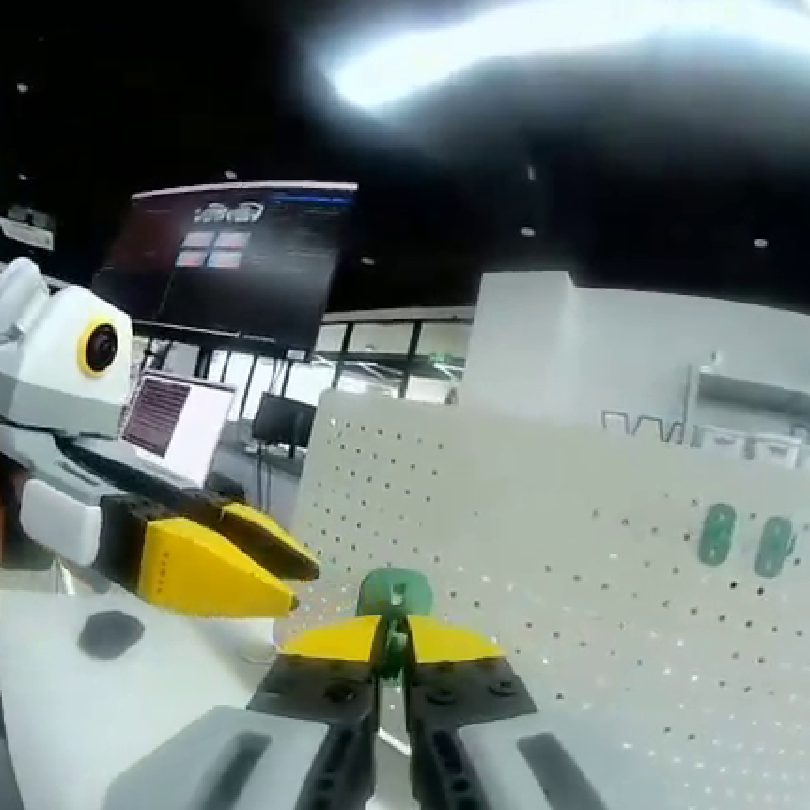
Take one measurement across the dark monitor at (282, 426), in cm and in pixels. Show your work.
Physical size ≈ 32.1 cm
Opposite edges: (278, 444), (289, 400)
Size in the image = √((289 − 278)² + (444 − 400)²) = 45 px
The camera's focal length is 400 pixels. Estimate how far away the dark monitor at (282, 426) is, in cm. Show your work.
Depth = focal length × physical size ÷ size in the image = 400 × 32.1 ÷ 45 = 285.3 cm
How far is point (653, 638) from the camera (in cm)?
21.7
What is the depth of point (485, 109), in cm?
150.4
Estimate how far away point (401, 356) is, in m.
4.366
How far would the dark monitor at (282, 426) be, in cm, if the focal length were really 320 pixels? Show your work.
Depth = focal length × physical size ÷ size in the image = 320 × 32.1 ÷ 45 = 228.3 cm
